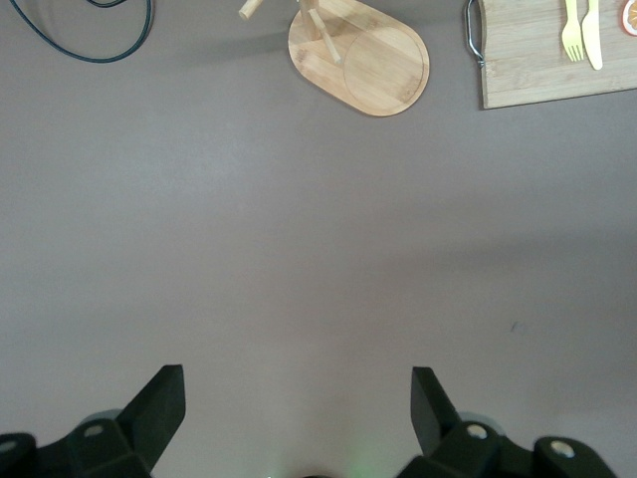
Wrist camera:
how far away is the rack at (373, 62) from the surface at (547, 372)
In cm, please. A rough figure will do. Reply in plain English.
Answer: Straight-line distance, the surface at (547, 372) to the rack at (373, 62): 59 centimetres.
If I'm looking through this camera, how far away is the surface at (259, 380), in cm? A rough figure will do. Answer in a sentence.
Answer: The camera is separated from the surface at (259, 380) by 68 centimetres.
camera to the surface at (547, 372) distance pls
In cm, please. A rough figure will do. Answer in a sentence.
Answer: The distance between the lens and the surface at (547, 372) is 66 centimetres.
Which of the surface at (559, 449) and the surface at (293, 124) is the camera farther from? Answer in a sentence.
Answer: Of the two, the surface at (559, 449) and the surface at (293, 124), the farther is the surface at (293, 124).
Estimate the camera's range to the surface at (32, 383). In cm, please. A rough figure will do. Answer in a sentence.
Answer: The photo places the surface at (32, 383) at a depth of 69 centimetres.
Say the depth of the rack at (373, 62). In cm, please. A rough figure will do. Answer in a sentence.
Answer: Relative to the camera, the rack at (373, 62) sits at a depth of 57 centimetres.
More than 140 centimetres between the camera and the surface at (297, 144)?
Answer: No
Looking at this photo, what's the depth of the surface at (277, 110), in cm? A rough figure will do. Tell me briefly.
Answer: The surface at (277, 110) sits 60 centimetres from the camera.
